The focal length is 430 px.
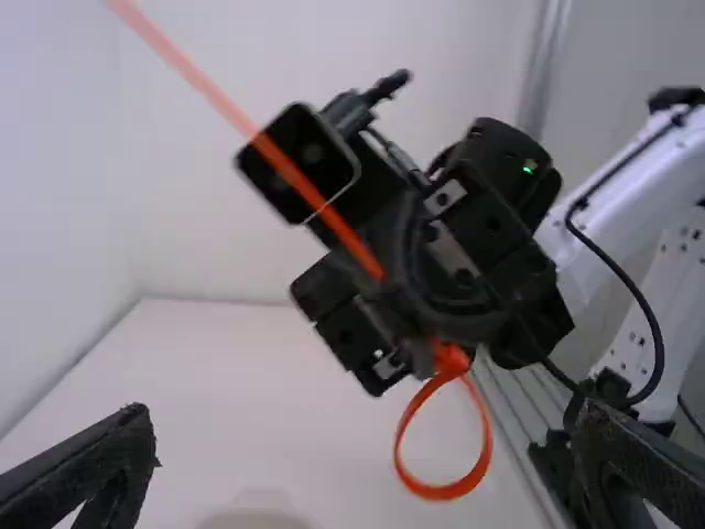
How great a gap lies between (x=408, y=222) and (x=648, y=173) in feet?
0.805

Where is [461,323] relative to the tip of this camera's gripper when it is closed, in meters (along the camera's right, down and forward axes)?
(0.033, -0.016, 0.050)

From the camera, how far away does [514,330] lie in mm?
273

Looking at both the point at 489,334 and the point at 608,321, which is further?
the point at 608,321

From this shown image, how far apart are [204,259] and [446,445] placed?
0.631 meters

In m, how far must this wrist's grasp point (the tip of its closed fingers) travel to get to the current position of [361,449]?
0.539

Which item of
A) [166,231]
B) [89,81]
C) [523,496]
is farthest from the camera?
[166,231]

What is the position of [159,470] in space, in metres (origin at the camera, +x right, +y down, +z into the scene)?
(-0.247, 0.245, 0.520)

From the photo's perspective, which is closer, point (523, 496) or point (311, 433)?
point (523, 496)

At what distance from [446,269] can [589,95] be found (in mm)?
835

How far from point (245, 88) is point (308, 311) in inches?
29.52

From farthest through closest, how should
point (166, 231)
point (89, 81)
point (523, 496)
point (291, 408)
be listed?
point (166, 231) → point (89, 81) → point (291, 408) → point (523, 496)

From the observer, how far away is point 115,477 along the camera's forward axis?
80 millimetres

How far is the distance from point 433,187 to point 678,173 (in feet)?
0.740

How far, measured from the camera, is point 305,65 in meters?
0.808

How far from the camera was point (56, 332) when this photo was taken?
2.206ft

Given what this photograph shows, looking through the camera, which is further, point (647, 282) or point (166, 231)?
point (166, 231)

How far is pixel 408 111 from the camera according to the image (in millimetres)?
850

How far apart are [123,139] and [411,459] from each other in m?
0.780

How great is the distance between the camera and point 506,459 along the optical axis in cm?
60.1

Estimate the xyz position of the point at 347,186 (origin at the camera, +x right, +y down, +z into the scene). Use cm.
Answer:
(-0.6, -3.6, 19.0)

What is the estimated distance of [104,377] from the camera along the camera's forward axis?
2.213 ft

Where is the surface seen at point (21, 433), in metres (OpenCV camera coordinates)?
(-0.441, 0.213, 0.551)

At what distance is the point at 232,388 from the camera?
26.91 inches

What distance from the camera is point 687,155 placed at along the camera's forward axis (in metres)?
0.303

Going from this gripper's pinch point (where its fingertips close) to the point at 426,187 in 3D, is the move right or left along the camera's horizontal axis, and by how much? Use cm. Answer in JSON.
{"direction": "right", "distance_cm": 2.9}

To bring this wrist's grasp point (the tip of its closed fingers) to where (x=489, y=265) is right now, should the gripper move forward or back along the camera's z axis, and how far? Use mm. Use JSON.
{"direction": "forward", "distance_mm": 88}
